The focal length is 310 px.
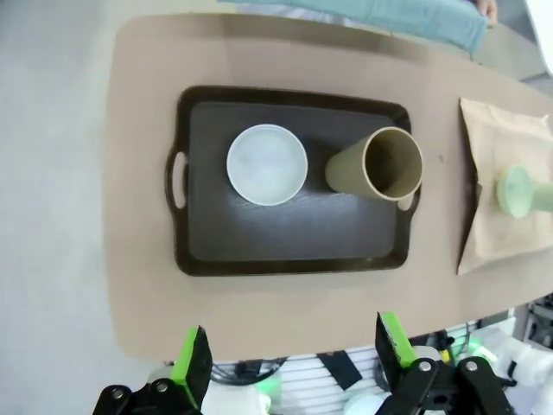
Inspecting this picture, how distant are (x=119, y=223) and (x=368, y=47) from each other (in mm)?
560

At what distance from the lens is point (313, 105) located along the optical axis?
0.516m

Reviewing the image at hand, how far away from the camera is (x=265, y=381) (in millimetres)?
673

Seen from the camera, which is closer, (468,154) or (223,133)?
(223,133)

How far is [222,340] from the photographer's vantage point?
500 millimetres

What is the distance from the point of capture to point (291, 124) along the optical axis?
1.674 feet

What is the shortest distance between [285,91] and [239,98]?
80 mm

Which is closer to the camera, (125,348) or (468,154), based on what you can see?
(125,348)

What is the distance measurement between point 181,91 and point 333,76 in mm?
273

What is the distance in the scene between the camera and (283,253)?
0.520 m

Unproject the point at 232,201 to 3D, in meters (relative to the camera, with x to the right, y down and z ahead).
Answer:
(-0.062, -0.019, 0.488)

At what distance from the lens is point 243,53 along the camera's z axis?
0.478 metres

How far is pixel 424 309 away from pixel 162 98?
26.87 inches

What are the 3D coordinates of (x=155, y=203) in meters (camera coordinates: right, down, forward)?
(-0.176, -0.016, 0.454)

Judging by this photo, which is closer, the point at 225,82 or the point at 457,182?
the point at 225,82

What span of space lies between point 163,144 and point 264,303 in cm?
30.6

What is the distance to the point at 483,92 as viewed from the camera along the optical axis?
65.8 cm

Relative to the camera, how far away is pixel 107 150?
426mm

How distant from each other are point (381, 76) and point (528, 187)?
42.5 centimetres

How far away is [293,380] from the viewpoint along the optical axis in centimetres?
69.7

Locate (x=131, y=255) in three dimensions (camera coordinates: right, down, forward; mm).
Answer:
(-215, 64, 446)
